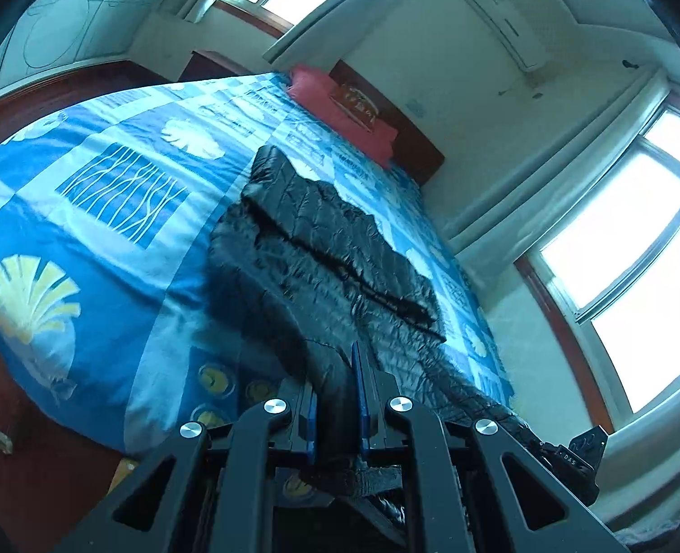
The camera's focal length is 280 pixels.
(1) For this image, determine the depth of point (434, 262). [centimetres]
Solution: 110.4cm.
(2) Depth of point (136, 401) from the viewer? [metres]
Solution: 0.154m.
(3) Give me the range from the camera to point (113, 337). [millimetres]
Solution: 169mm.
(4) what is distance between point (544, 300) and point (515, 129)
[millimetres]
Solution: 1332mm.
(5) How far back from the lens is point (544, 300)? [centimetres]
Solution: 91.7cm.
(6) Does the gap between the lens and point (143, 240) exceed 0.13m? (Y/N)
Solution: Y.
